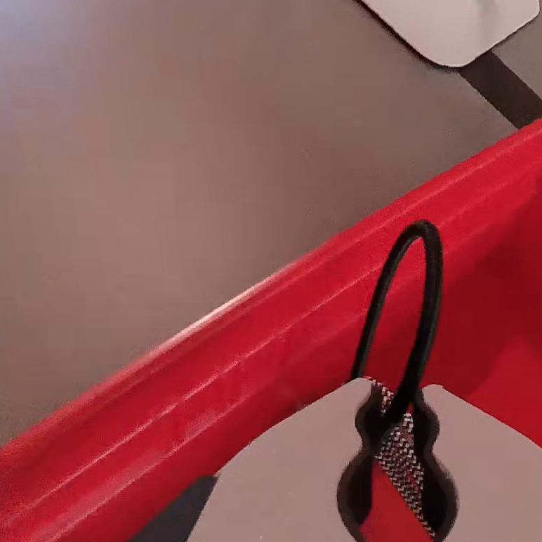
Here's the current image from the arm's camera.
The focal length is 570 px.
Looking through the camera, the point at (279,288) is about 6.8 inches away.
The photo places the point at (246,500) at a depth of 3.4 inches.
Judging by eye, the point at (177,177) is 12.7 inches from the camera.
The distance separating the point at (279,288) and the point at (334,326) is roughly 2.0 inches.
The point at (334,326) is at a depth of 8.5 inches.
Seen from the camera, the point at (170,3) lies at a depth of 15.5 inches.
